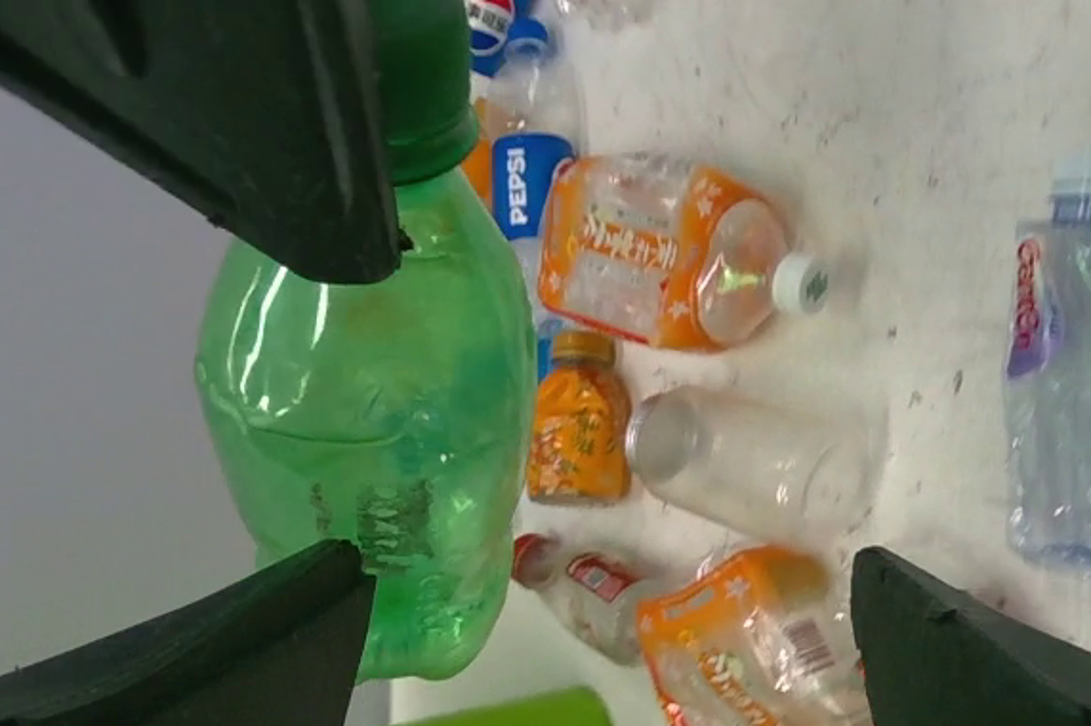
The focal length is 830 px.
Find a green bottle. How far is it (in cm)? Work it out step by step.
Position in the image: (365, 380)
Edge pixels: (201, 341), (533, 341)
Apparent span = 533 − 201 = 332 px
Actual span ≈ 5.2 cm
Distance from the camera = focal length × actual span ÷ apparent span = 830 × 5.2 ÷ 332 = 13.0 cm
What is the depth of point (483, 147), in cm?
61.5
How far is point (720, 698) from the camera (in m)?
0.451
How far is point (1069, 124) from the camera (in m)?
0.369
